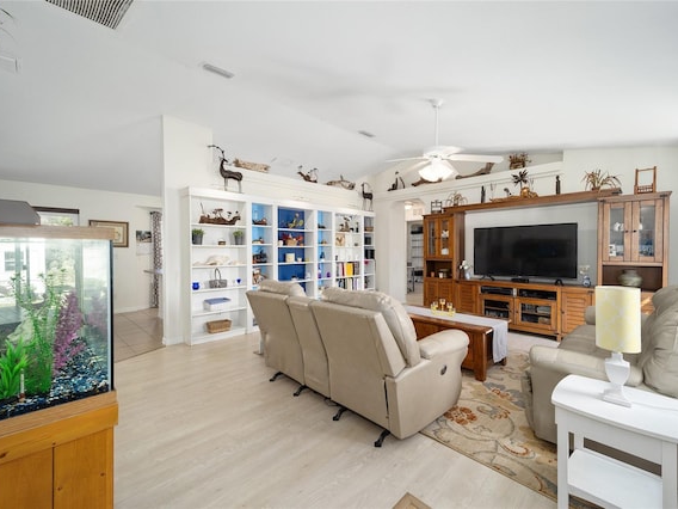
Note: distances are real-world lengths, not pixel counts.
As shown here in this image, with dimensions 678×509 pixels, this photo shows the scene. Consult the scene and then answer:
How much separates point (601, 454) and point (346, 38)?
3.34 m

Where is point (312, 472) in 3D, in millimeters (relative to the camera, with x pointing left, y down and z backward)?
(157, 1300, -1905)

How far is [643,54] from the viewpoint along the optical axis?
2.28 m

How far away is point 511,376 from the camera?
3211 millimetres

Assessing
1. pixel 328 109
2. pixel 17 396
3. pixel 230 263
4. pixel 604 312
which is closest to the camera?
pixel 17 396

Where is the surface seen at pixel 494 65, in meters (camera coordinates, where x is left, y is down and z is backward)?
(-1.36, -1.64, -2.73)

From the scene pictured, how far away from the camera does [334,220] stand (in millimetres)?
6688

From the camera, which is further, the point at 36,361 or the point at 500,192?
the point at 500,192

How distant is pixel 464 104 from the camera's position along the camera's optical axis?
3.56 metres

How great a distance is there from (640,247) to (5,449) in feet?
19.5

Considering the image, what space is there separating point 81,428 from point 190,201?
12.4 feet

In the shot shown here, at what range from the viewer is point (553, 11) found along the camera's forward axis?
2.03 meters

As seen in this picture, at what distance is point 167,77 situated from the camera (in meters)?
3.65

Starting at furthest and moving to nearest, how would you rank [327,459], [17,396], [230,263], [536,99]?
[230,263], [536,99], [327,459], [17,396]

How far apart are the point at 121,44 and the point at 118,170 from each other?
116 inches

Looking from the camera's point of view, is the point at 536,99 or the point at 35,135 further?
the point at 35,135

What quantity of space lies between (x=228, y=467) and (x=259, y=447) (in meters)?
0.23

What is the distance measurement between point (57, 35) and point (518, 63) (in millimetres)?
4069

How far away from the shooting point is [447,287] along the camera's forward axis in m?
5.85

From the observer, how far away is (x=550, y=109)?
11.3ft

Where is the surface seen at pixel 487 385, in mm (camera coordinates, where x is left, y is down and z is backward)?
(-1438, 1261, -3033)

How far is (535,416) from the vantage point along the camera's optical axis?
210cm
